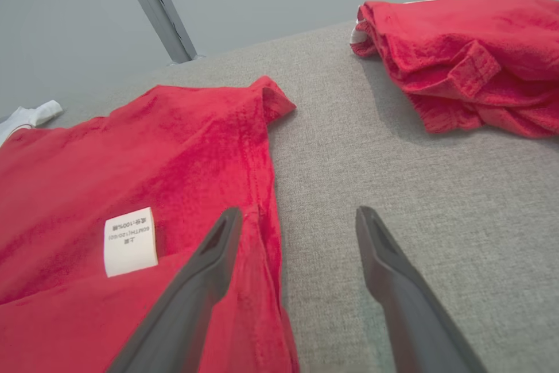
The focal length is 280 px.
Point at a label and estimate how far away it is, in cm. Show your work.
Location: (131, 256)
Edges: (104, 247), (154, 236)
Size in the image = sqrt((154 - 104)**2 + (247 - 236)**2) = 51 px
Real size ~ 2.6 cm
Distance = focal length * real size / size in the image = 280 * 2.6 / 51 = 14.3 cm
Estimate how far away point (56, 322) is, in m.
0.135
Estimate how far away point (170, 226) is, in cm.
15.8
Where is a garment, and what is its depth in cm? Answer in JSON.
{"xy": [29, 311], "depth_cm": 14.0}
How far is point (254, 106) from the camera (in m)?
0.179
